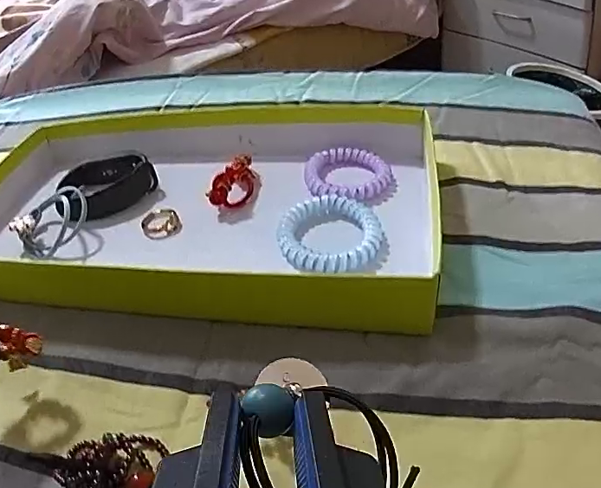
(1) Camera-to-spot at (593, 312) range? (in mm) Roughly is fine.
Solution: roughly 218 mm
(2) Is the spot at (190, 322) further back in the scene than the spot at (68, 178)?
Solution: no
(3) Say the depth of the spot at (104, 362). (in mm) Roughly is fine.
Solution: roughly 226 mm
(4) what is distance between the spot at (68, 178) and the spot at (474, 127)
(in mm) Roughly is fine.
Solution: roughly 279 mm
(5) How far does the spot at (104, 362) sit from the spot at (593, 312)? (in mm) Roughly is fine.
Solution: roughly 226 mm
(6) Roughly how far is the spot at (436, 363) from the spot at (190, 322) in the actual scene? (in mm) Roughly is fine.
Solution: roughly 111 mm
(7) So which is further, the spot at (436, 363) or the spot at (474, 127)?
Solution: the spot at (474, 127)
